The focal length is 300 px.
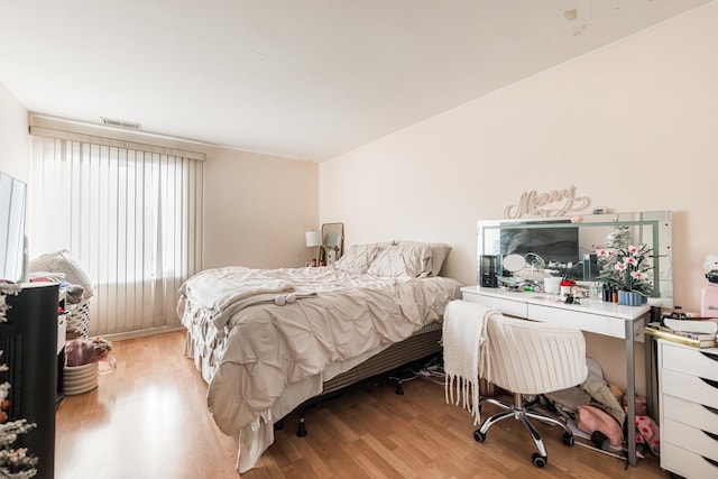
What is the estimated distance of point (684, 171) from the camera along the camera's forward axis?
1845mm

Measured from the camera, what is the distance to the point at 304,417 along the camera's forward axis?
209 centimetres

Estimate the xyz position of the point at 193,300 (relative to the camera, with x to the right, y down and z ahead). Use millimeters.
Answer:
(-1477, 541, 2682)

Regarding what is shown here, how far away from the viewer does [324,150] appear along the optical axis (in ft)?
15.3

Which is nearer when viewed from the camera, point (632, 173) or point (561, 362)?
point (561, 362)

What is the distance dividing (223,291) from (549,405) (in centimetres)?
255

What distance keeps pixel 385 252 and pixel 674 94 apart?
2523 mm

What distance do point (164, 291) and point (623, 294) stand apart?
4710 millimetres

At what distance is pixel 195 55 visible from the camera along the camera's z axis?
7.20ft

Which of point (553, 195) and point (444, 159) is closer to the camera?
point (553, 195)

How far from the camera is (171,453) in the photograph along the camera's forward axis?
5.69 feet

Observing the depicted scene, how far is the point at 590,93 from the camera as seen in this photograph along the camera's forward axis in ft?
7.27

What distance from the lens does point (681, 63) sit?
1.85 m

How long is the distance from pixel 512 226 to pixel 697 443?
1646 mm

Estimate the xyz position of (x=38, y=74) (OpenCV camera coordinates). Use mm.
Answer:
(-2606, -1342, 2443)

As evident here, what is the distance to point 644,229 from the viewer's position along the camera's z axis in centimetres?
197

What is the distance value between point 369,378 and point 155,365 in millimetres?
2138

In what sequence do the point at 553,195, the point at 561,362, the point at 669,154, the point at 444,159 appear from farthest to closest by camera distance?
the point at 444,159 → the point at 553,195 → the point at 669,154 → the point at 561,362

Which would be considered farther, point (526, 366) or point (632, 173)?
point (632, 173)

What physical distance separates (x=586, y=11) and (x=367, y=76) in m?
1.49

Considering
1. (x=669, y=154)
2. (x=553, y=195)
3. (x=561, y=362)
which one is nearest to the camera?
(x=561, y=362)

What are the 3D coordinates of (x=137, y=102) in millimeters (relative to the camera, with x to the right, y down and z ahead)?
(-2161, -1335, 2930)

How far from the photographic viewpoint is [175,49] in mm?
2125
